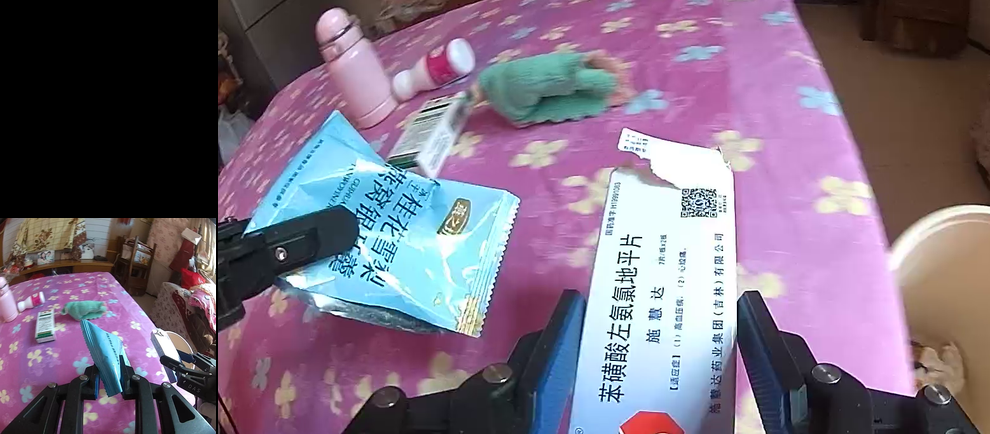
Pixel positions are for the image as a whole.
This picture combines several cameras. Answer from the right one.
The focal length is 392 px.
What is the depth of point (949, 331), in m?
0.39
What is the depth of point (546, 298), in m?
0.21
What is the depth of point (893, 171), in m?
0.78
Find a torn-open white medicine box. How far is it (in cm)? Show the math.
Location: (669, 306)
Edge pixels: (585, 306), (737, 327)
Size in the image = √((737 − 585)² + (327 − 306)²) = 153 px
True size ≈ 4.4 cm
Depth = focal length × true size / size in the image = 392 × 4.4 / 153 = 11.3 cm
